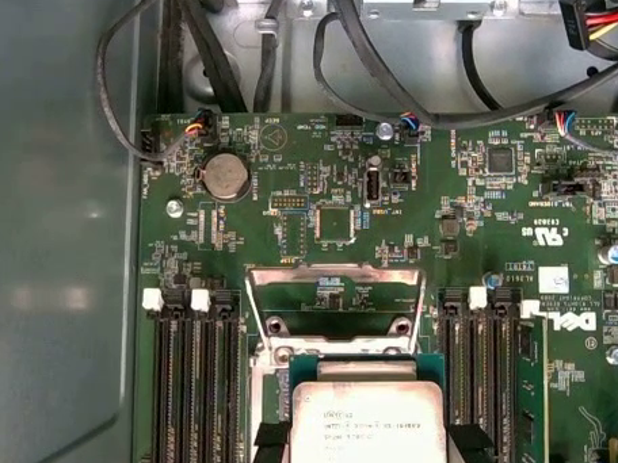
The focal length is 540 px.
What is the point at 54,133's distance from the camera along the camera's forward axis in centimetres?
18.4

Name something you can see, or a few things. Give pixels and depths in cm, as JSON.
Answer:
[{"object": "green circuit board", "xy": [311, 175], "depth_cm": 24.2}, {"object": "cpu cover", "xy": [336, 271], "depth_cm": 23.8}]

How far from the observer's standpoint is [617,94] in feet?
0.807

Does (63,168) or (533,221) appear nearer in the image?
(63,168)

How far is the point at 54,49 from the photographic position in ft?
0.598

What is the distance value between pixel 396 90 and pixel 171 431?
172mm

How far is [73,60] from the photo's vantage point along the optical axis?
19.5 centimetres

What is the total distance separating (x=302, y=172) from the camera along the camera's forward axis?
24.3 centimetres

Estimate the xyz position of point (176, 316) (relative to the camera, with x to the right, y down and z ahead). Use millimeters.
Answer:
(-56, 36, 232)

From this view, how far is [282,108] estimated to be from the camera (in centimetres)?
26.2

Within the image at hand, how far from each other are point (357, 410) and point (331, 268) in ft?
0.322

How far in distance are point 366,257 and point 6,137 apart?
0.470 ft

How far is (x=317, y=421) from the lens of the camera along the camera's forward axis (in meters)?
0.145

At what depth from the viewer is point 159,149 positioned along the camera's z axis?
0.248m

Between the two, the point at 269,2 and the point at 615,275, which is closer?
the point at 615,275

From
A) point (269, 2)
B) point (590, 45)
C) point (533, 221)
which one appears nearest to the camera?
point (590, 45)

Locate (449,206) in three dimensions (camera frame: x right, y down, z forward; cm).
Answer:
(6.3, -1.1, 23.6)

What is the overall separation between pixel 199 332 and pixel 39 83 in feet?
0.383
